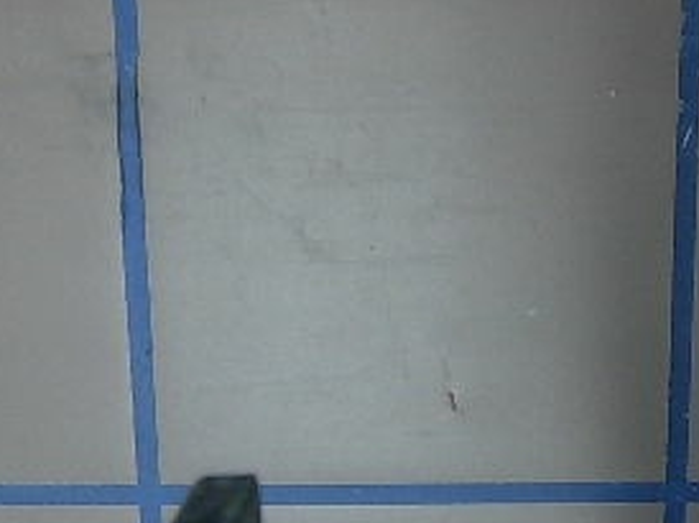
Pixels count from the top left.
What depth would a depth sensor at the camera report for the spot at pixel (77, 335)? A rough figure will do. Approximately 54 cm
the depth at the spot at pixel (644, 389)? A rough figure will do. Approximately 52 cm
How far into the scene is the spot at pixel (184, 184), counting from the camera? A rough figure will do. Approximately 52 cm
